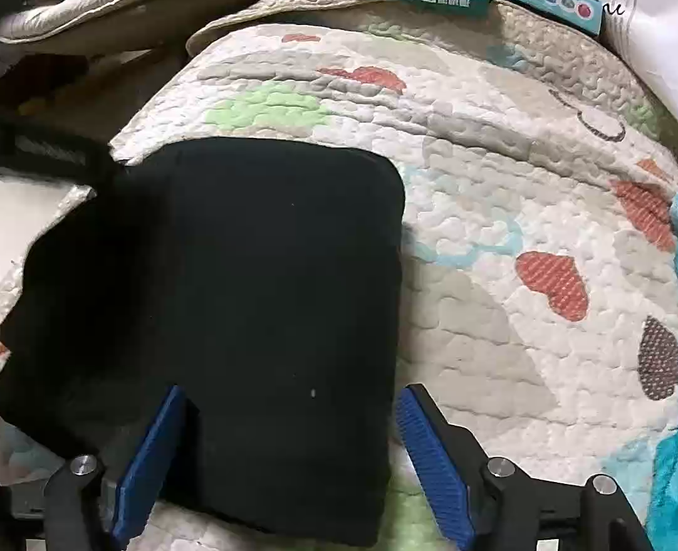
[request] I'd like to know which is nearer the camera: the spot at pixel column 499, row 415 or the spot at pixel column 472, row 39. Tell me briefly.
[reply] The nearer one is the spot at pixel column 499, row 415.
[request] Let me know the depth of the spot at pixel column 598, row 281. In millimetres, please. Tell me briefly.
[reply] 242 mm from the camera.
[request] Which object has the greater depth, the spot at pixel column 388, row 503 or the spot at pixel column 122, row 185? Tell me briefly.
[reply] The spot at pixel column 122, row 185 is farther.
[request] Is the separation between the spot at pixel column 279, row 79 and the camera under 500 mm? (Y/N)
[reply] Y
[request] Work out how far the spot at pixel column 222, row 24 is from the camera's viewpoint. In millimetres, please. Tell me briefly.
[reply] 417 mm.
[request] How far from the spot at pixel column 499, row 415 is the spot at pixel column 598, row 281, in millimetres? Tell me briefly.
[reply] Approximately 146 mm.
